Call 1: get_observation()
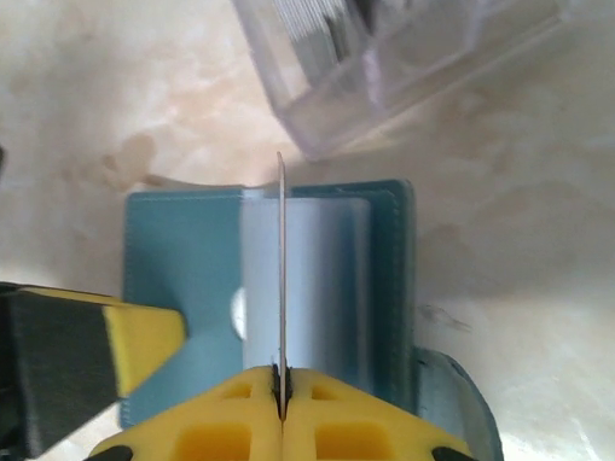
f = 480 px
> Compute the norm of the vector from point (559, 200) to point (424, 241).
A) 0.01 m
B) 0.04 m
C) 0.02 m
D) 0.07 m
B
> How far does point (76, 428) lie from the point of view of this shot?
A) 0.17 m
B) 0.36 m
A
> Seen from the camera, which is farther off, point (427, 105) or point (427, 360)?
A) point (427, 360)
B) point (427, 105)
B
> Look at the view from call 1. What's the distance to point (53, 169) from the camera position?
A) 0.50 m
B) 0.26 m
B
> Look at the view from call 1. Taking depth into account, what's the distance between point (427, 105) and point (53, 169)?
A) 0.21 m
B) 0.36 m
A
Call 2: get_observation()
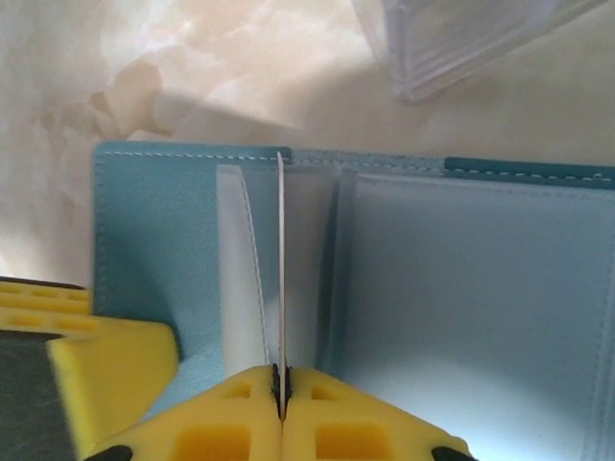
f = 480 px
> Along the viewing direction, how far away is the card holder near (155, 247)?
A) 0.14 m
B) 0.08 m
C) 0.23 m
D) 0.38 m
A
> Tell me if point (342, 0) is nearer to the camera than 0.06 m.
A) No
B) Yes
A
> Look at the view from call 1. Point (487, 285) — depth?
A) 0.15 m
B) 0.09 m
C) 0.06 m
A
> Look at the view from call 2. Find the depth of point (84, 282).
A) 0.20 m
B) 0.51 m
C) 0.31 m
A
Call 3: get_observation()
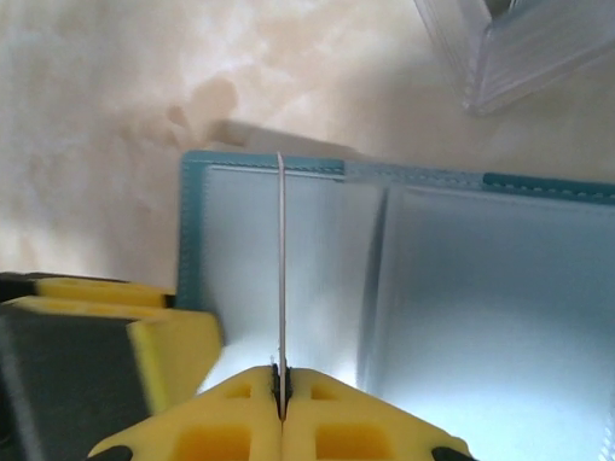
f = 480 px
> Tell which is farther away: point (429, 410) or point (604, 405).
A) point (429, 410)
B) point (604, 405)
A
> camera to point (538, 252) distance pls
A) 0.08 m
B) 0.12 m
B
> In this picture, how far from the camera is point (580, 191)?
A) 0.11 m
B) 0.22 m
A
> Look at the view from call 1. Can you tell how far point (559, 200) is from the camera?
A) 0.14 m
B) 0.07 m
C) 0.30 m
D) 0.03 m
A
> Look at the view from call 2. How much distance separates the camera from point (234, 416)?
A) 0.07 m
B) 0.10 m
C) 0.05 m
A
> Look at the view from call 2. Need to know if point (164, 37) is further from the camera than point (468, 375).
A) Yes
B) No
A
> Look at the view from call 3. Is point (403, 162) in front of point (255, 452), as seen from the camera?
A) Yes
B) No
B
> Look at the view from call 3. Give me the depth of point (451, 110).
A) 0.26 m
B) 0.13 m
B
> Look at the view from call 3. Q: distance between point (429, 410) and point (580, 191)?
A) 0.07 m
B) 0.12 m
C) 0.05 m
A
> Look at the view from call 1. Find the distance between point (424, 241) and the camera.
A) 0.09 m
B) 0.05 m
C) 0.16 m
C
